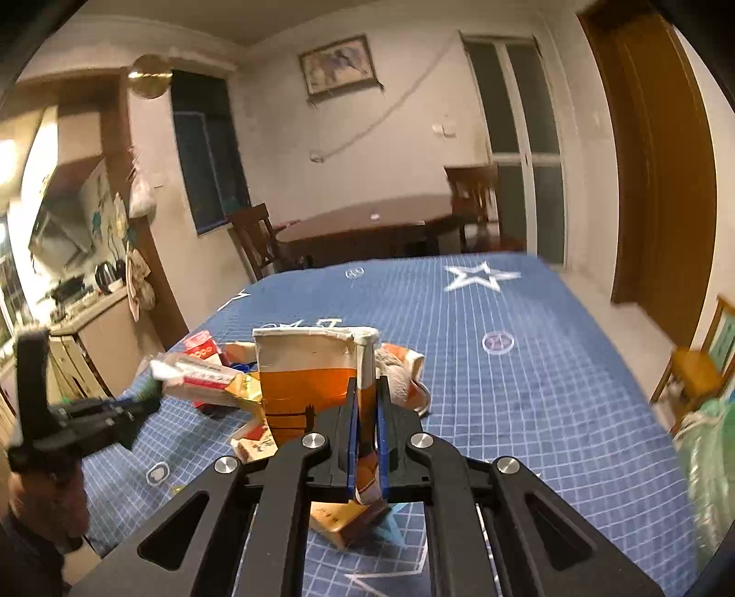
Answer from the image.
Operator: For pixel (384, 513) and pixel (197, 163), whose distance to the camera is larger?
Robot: Pixel (197, 163) is the farther one.
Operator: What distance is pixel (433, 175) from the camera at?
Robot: About 1.92 metres from the camera.
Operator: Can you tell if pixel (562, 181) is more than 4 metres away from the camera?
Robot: nope
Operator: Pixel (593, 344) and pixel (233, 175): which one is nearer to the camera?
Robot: Closer: pixel (593, 344)
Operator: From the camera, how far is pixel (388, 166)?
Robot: 1.96 metres, roughly.
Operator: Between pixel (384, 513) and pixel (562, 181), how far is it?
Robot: The distance is about 2.52 metres.
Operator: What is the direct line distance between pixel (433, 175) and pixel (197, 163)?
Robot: Looks like 1.73 metres.
